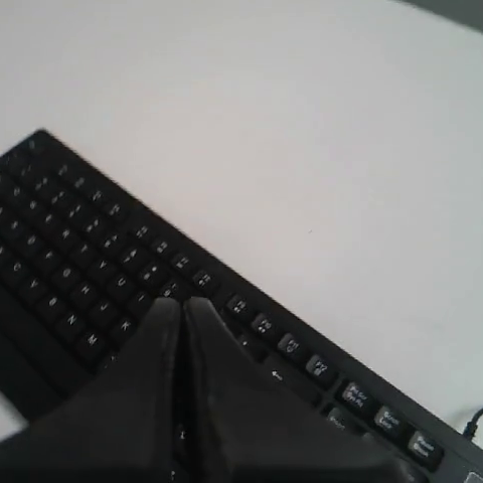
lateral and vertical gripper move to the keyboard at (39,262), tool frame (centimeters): left: 8.9; down: 6.9
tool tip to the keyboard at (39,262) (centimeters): 23.2
